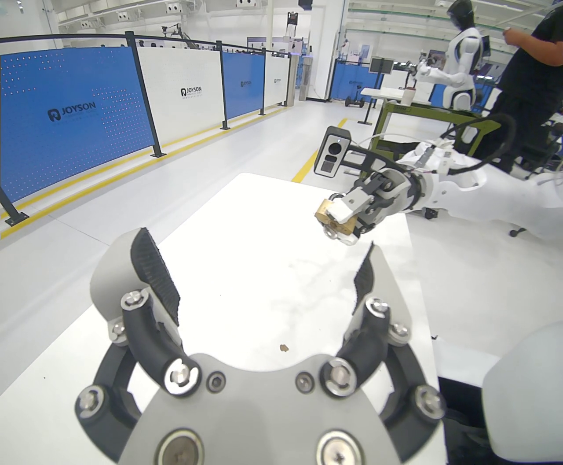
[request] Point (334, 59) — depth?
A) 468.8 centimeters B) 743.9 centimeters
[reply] A) 468.8 centimeters
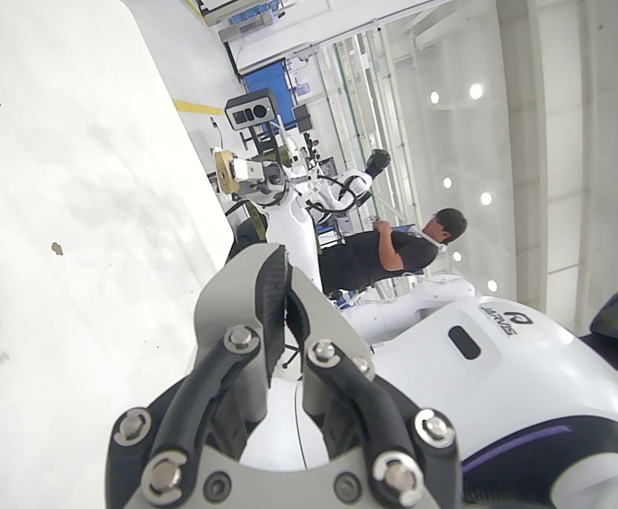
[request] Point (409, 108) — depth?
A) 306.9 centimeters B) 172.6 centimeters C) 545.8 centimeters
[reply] C) 545.8 centimeters
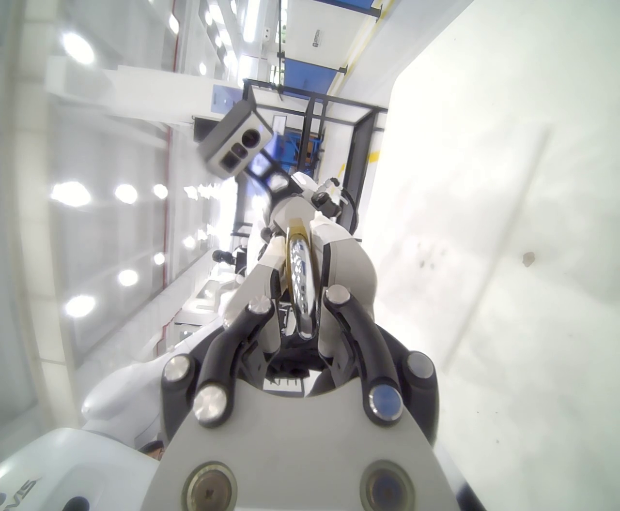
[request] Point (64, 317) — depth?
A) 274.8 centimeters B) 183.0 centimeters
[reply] A) 274.8 centimeters
